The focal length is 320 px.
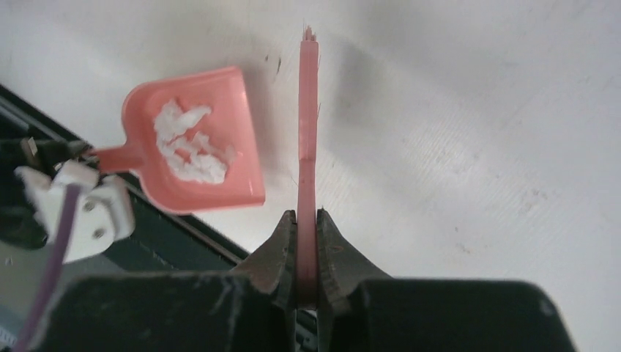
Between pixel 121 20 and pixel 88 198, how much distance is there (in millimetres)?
295

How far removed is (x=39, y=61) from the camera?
0.438 m

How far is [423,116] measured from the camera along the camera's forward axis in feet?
1.078

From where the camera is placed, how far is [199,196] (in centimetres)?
38.4

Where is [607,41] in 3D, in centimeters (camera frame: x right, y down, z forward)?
(25.8, -11.9, 27.4)

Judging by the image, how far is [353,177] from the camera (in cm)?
36.5

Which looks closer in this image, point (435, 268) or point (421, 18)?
point (421, 18)

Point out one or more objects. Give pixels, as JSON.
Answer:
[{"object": "brush", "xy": [307, 110]}]

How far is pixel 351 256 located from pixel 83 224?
0.655 feet

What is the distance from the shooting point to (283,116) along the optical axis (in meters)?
0.368

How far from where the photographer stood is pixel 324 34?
332 mm

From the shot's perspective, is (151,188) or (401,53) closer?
(401,53)

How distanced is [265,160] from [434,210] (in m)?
0.205

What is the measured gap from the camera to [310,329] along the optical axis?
44.1 centimetres

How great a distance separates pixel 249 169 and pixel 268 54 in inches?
5.20

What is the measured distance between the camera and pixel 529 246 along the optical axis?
1.097 ft

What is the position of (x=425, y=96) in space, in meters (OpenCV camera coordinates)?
(0.117, -0.084, 0.323)
